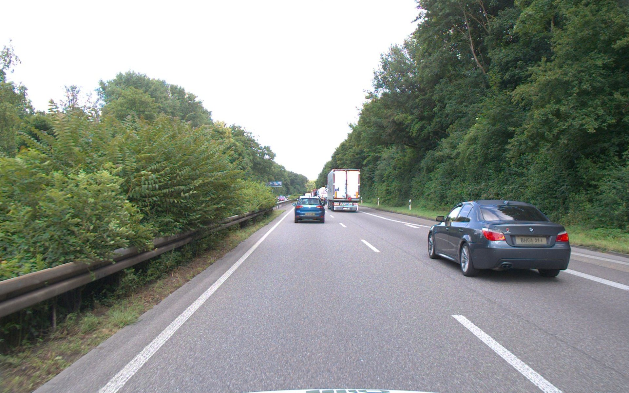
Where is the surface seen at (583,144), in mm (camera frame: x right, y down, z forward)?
(11560, -2021, 23205)

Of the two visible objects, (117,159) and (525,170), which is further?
(525,170)

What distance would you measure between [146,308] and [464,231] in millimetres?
6433

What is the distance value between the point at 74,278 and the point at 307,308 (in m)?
2.96

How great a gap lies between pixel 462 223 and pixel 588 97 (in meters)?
12.5

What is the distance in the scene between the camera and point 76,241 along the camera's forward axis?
600 cm

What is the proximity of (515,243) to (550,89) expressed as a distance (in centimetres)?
1430

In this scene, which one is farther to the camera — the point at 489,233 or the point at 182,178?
the point at 182,178

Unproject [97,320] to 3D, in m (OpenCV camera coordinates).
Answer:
(-2.47, 1.35, 5.88)

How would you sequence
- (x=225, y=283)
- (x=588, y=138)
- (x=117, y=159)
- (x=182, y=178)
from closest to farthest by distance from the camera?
(x=117, y=159) < (x=225, y=283) < (x=182, y=178) < (x=588, y=138)

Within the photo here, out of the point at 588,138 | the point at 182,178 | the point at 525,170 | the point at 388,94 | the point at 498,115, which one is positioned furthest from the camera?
the point at 388,94

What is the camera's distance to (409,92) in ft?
181

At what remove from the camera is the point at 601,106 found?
2022 centimetres

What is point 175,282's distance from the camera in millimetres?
9222

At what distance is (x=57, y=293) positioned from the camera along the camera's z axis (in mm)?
5480

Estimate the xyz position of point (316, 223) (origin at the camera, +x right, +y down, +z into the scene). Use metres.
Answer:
(-0.17, 1.58, 28.56)

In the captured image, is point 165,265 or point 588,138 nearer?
point 165,265

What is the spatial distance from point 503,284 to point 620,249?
7398 mm

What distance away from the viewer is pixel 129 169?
334 inches

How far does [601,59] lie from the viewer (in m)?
19.9

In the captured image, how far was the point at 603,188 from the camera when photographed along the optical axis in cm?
2096

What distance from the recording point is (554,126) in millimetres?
20524

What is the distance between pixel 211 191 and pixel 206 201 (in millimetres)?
885
